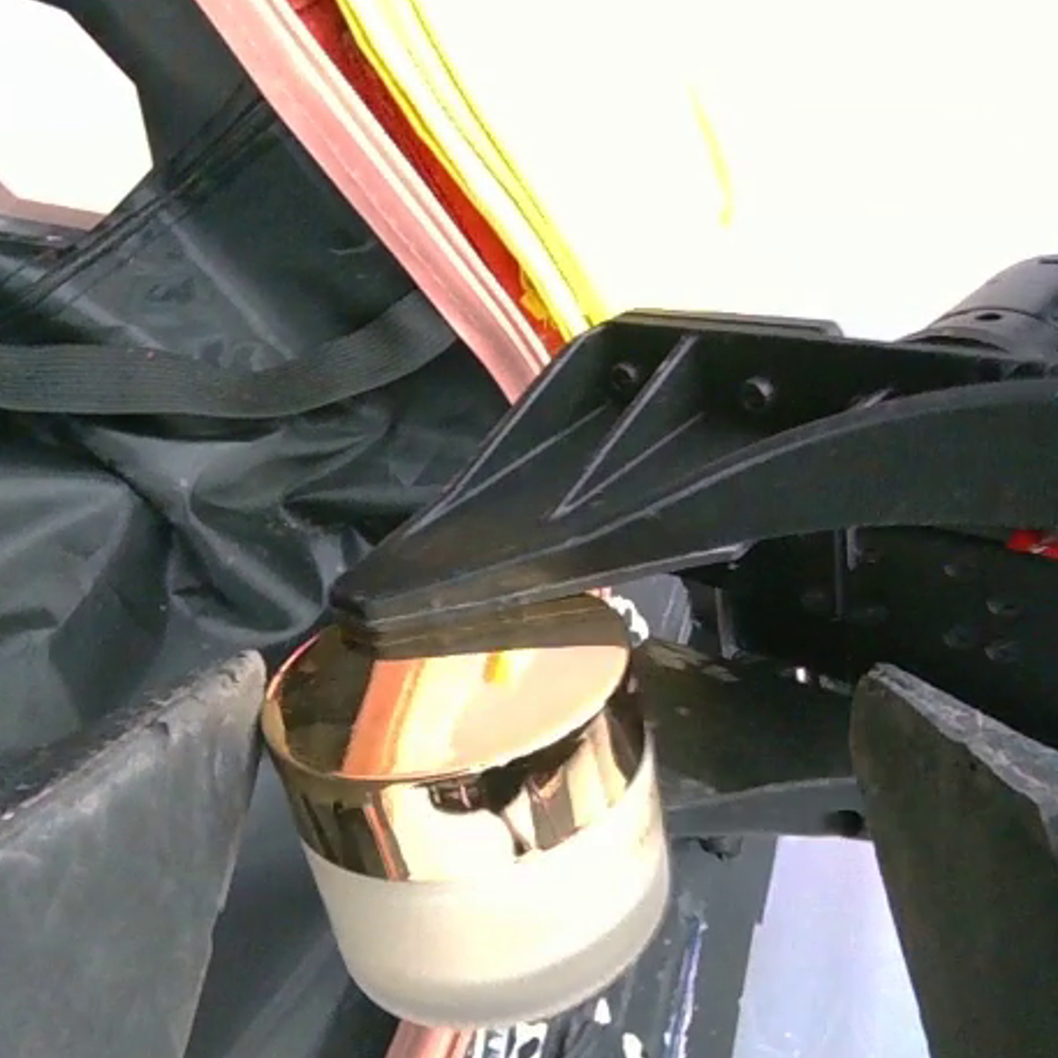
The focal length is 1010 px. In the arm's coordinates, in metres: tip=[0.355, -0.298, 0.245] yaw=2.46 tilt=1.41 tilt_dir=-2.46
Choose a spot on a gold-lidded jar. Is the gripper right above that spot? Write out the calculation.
Gold-lidded jar: at (461, 755)
Spot straight below the gripper: (554, 677)
Gap right in the picture ≈ -0.017 m
Gap up in the picture ≈ -0.015 m
Picture right, in the arm's axes = (cos(yaw), sin(yaw)) = (cos(2.46), sin(2.46)) = (-0.777, 0.630)
Picture up, in the arm's axes = (-sin(yaw), cos(yaw)) = (-0.630, -0.777)
Move = gap right × picture right + gap up × picture up = -0.017 × (-0.777, 0.630) + (-0.015) × (-0.630, -0.777) = (0.023, 0.001) m
Goal = tip + move = (0.355, -0.298) + (0.023, 0.001) = (0.378, -0.297) m
Length of the move = √(0.023² + 0.001²) = 0.023 m
Lined up (within 0.02 m)? 0.023 ≥ 0.02, so no
